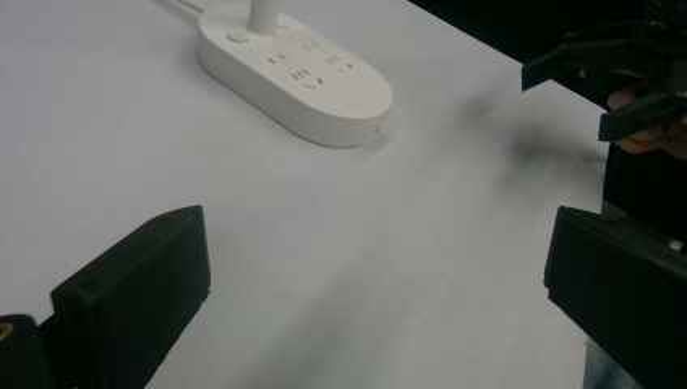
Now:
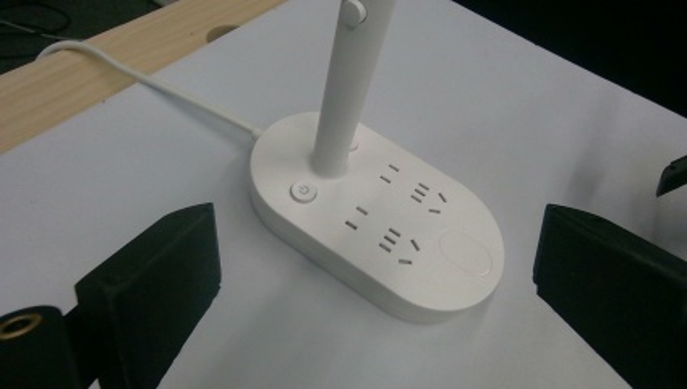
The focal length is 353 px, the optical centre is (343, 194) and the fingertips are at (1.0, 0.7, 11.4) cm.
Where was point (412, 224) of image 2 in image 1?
[320, 71]
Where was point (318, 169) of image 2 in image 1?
[252, 29]
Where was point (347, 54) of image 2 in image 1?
out of view
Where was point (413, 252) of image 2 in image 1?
[317, 83]
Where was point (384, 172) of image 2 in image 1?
[306, 44]
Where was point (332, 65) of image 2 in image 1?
out of view
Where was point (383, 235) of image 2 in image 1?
[295, 71]
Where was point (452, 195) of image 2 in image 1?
[357, 66]
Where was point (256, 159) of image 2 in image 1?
[204, 17]
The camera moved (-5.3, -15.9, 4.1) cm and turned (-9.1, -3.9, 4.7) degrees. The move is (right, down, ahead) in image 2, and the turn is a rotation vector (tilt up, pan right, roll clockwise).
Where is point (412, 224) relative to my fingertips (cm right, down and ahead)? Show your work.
Same point in image 1: (320, 71)
Lens distortion: small
Without the rotation = (320, 71) rotated by (9.1, 3.9, -4.7) degrees = (330, 6)
Shift in y = 6 - 224 = -218 px
Pixels from centre = 6 - 194 = -188 px
Depth = (focal length * move down - pixels from centre * move ahead) / shift = (353 * (-15.9) - (-188) * 4.1) / (-218) = (-5612.7 - (-770.8)) / (-218) = -4841.9 / (-218) = 22.2 cm
Right of the camera = (x - centre x) * depth / focal length = (412 - 343) * 22.2 / 353 = 4.3 cm
Down from the camera = (y - centre y) * depth / focal length = (224 - 194) * 22.2 / 353 = 1.9 cm
From the fingertips = (right, down, depth) - fingertips = (4.3, 1.9, 22.2) - (1.0, 0.7, 11.4) = (3.3, 1.2, 10.8) cm
Between the fingers? no
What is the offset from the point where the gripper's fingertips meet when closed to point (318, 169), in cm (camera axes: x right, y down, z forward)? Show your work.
Same point in image 1: (252, 29)
Lens distortion: small
Without the rotation = (252, 29) rotated by (9.1, 3.9, -4.7) degrees = (254, -34)
Shift in y = -34 - 169 = -203 px
Pixels from centre = -34 - 194 = -228 px
Depth = (focal length * move down - pixels from centre * move ahead) / shift = (353 * (-15.9) - (-228) * 4.1) / (-203) = (-5612.7 - (-934.8)) / (-203) = -4677.9 / (-203) = 23.0 cm
Right of the camera = (x - centre x) * depth / focal length = (318 - 343) * 23.0 / 353 = -1.6 cm
Down from the camera = (y - centre y) * depth / focal length = (169 - 194) * 23.0 / 353 = -1.6 cm
From the fingertips = (right, down, depth) - fingertips = (-1.6, -1.6, 23.0) - (1.0, 0.7, 11.4) = (-2.6, -2.3, 11.6) cm
Between the fingers? no
